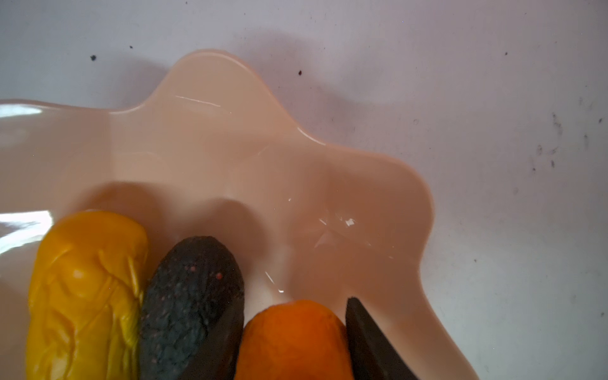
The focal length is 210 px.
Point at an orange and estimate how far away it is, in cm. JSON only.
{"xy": [296, 339], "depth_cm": 7.4}
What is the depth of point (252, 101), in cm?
9.4
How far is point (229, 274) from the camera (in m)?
0.110
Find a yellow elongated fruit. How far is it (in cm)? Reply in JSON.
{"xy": [85, 296], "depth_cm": 8.9}
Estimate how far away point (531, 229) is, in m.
0.163
